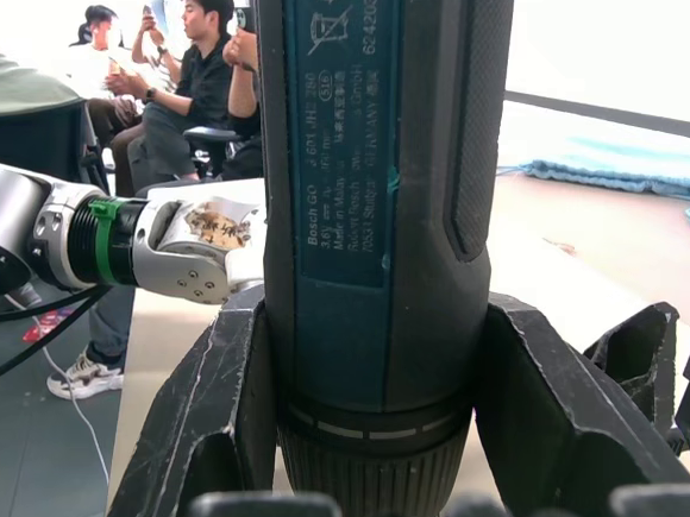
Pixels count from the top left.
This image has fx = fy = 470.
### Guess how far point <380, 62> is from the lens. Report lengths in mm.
57 millimetres, roughly.

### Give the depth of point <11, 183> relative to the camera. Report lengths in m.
That's 0.28 metres.

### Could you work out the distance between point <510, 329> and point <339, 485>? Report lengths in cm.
Best guess: 4 centimetres.

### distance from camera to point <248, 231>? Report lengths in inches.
Point <248, 231> sits about 11 inches away.

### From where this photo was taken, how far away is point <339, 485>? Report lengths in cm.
Maybe 8 centimetres.

